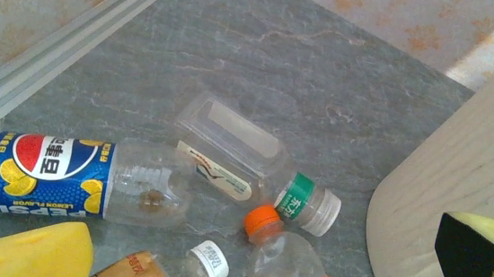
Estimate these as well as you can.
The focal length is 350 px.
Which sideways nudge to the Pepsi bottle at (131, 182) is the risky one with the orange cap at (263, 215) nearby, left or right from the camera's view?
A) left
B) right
B
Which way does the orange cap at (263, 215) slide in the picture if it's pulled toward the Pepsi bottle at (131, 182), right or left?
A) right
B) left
B
